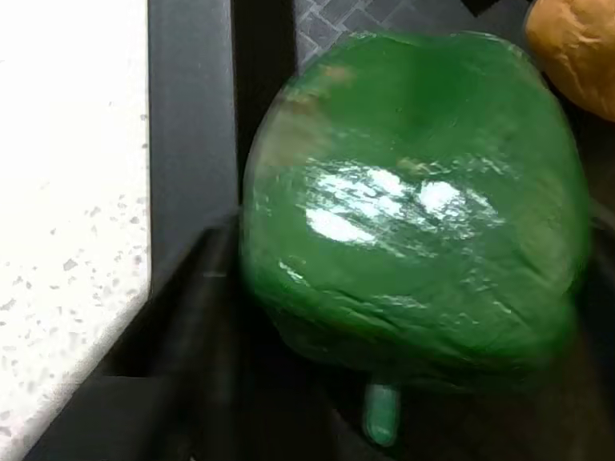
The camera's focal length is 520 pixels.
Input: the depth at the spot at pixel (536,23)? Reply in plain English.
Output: The spot at pixel (536,23) appears at a camera distance of 5.0 inches.
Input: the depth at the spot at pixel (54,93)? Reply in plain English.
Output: The spot at pixel (54,93) appears at a camera distance of 7.2 inches.
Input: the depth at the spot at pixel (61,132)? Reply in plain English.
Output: The spot at pixel (61,132) appears at a camera distance of 7.1 inches.
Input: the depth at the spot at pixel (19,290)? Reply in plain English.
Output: The spot at pixel (19,290) appears at a camera distance of 6.9 inches.
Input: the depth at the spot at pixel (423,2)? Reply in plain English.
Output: The spot at pixel (423,2) appears at a camera distance of 6.6 inches.
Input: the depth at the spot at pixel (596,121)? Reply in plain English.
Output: The spot at pixel (596,121) appears at a camera distance of 5.9 inches.
